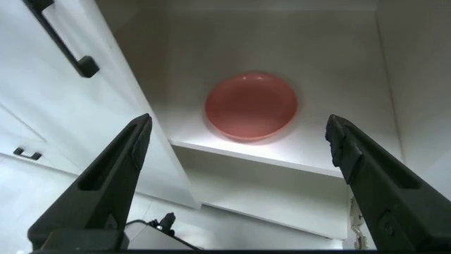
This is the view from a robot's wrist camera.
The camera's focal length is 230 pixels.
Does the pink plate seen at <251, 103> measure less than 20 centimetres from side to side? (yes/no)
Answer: Yes.
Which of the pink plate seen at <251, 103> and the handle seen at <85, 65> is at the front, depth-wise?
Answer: The handle.
